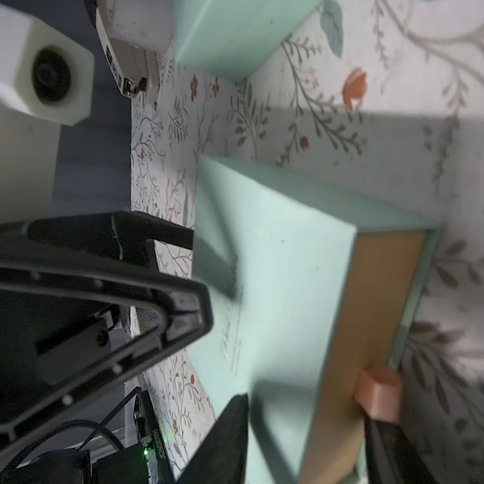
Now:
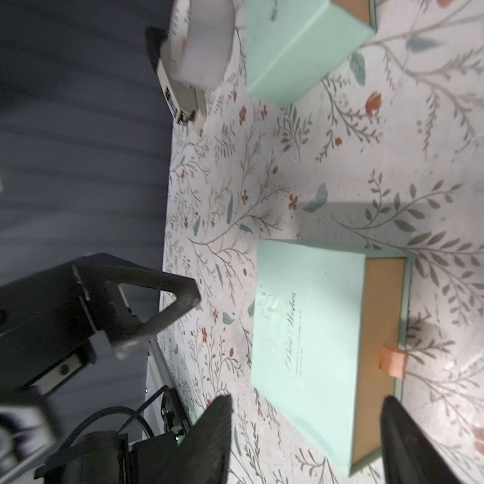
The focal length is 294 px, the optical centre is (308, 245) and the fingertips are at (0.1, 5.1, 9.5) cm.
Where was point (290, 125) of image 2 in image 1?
[245, 109]
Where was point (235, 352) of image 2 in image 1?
[195, 380]
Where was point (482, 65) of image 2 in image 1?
out of view
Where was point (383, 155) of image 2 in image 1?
[367, 177]
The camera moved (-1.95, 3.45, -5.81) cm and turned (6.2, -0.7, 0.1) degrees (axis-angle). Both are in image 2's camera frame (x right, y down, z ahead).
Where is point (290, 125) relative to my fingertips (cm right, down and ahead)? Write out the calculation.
In image 1: (245, 109)
Lens distortion: small
With the camera's turn undone = (245, 109) rotated by (-6.2, 0.7, -0.1) degrees = (251, 146)
Shift in x = 251 − 290 = -39 px
Pixels from centre = 251 − 308 = -57 px
Depth = (focal length × move right − pixels from centre × move ahead) / shift = (294 × (-1.95) − (-57) × (-5.81)) / (-39) = (-573.3 − 331.17) / (-39) = -904.47 / (-39) = 23.2 cm
Right of the camera ≈ -1.4 cm
Down from the camera ≈ -8.8 cm
From the fingertips = (right, down, depth) − fingertips = (-1.4, -8.8, 23.2) − (0.1, 5.1, 9.5) = (-1.5, -13.9, 13.7) cm
Between the fingers? no
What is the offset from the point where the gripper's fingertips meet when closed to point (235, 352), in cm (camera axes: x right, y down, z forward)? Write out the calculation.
In image 1: (195, 380)
Lens distortion: small
With the camera's turn undone = (195, 380) rotated by (-6.2, 0.7, -0.1) degrees = (193, 420)
Shift in y = 420 − 352 = 68 px
Pixels from centre = 420 − 245 = 175 px
Depth = (focal length × move down − pixels from centre × move ahead) / shift = (294 × 3.45 − 175 × (-5.81)) / 68 = (1014.3 − (-1016.75)) / 68 = 2031.05 / 68 = 29.9 cm
Right of the camera ≈ -7.4 cm
Down from the camera ≈ 10.1 cm
From the fingertips = (right, down, depth) − fingertips = (-7.4, 10.1, 29.9) − (0.1, 5.1, 9.5) = (-7.5, 5.0, 20.4) cm
Between the fingers? no
